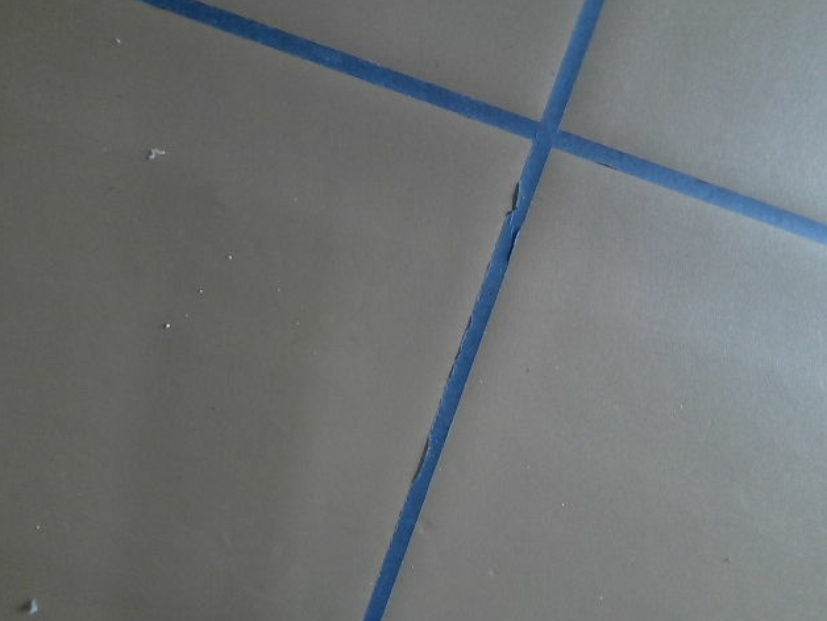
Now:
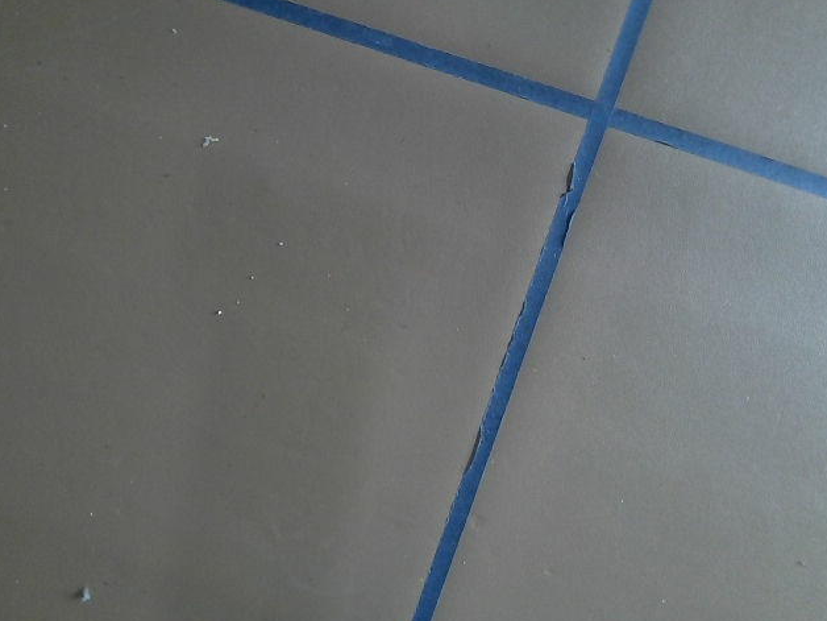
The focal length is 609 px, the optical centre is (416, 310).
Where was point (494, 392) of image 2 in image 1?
[442, 403]
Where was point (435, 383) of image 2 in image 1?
[384, 394]
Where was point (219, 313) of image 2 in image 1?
[167, 326]
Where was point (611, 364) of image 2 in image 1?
[553, 376]
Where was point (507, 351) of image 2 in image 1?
[454, 363]
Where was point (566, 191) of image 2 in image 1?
[512, 209]
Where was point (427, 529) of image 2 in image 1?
[376, 535]
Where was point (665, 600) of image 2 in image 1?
[602, 597]
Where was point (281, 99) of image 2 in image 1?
[229, 113]
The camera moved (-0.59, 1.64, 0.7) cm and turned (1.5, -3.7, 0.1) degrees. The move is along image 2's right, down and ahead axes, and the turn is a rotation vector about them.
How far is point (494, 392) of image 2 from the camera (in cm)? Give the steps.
Same point in image 1: (442, 403)
Lens distortion: small
With the camera's turn undone = (442, 403) rotated by (-1.5, 3.7, -0.1) degrees = (482, 420)
Parallax in y = 420 - 392 = 28 px
Pixels from centre = 420 - 310 = 110 px
Depth = (focal length × move down - pixels from centre × move ahead) / parallax = (609 × 1.64 - 110 × 0.7) / 28 = (998.76 - 77) / 28 = 921.76 / 28 = 32.9 cm
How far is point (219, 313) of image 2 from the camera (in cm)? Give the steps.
Same point in image 1: (167, 326)
Lens distortion: small
With the camera's turn undone = (167, 326) rotated by (-1.5, 3.7, -0.1) degrees = (212, 342)
Parallax in y = 342 - 313 = 29 px
Pixels from centre = 342 - 310 = 32 px
Depth = (focal length × move down - pixels from centre × move ahead) / parallax = (609 × 1.64 - 32 × 0.7) / 29 = (998.76 - 22.4) / 29 = 976.36 / 29 = 33.7 cm
